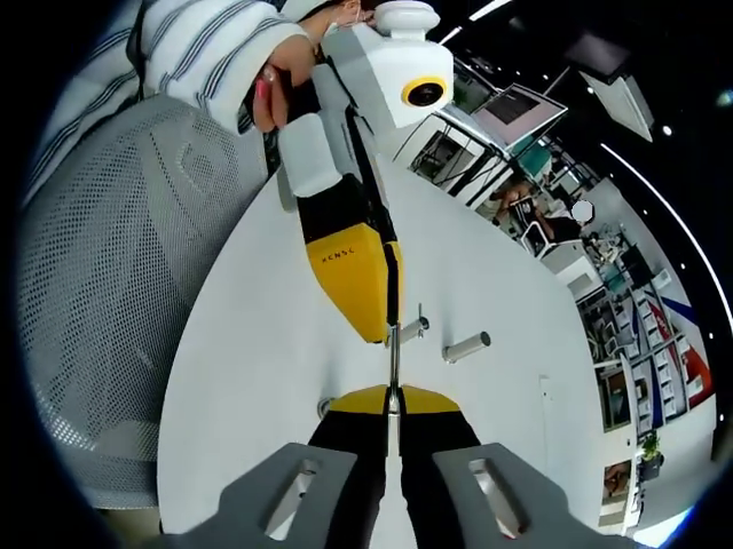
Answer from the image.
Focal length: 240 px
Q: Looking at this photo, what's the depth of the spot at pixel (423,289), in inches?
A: 13.5 inches or so.
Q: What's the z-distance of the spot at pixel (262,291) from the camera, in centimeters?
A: Roughly 22.4 centimeters.
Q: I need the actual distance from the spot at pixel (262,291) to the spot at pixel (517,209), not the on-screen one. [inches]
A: I'd say 90.6 inches.
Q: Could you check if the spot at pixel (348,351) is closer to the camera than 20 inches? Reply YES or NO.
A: YES
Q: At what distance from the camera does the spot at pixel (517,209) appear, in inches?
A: Close to 76.4 inches.
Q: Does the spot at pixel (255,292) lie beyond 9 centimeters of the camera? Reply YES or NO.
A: YES
